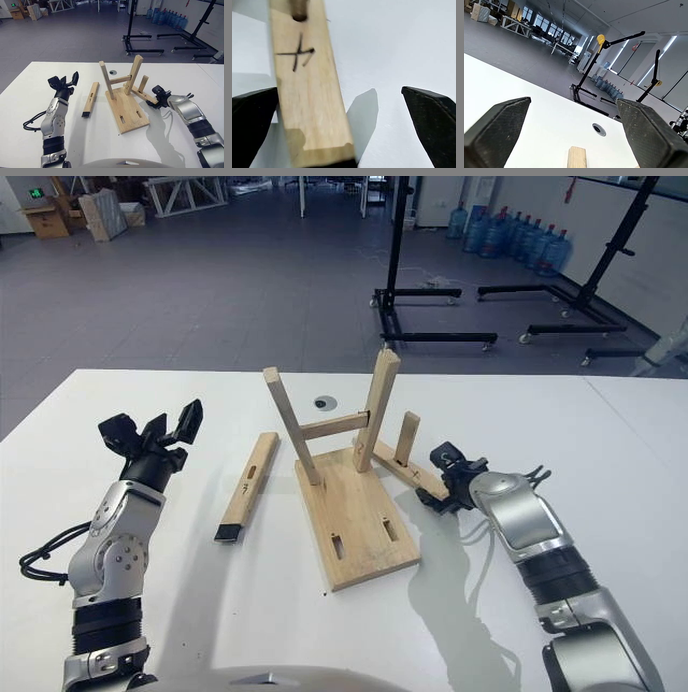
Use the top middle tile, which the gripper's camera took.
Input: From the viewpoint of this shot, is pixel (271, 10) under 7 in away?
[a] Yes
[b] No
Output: a
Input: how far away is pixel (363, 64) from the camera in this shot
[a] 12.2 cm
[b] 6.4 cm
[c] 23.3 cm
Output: a
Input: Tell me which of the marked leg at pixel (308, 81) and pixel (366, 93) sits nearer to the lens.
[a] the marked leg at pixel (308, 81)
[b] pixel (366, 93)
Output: a
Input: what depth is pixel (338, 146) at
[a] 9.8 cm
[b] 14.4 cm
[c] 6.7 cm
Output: c
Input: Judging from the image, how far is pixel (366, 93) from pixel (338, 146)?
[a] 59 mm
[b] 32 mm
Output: a
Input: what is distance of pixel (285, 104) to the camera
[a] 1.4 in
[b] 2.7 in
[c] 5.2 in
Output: b
